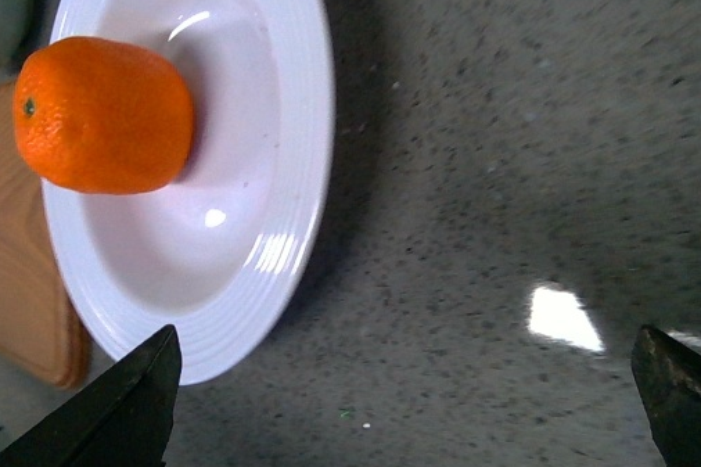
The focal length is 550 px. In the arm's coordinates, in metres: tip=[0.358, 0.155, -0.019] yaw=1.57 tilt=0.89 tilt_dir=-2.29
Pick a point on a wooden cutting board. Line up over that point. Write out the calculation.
Wooden cutting board: pixel (3, 295)
Spot straight below the gripper: (569, 297)
Error right in the image ~ -0.435 m
Error up in the image ~ -0.044 m
Image right, in the arm's axes = (cos(yaw), sin(yaw)) = (cos(1.57), sin(1.57)) = (0.001, 1.000)
Image up, in the arm's axes = (-sin(yaw), cos(yaw)) = (-1.000, 0.001)
Move = error right * image right + error up * image up = -0.435 * (0.001, 1.000) + (-0.044) * (-1.000, 0.001) = (0.044, -0.435) m
Target = tip + move = (0.358, 0.155) + (0.044, -0.435) = (0.402, -0.280) m
Distance to move = sqrt(0.044**2 + (-0.435)**2) = 0.437 m
Lined up before moving (within 0.02 m)? 0.437 >= 0.02, so no
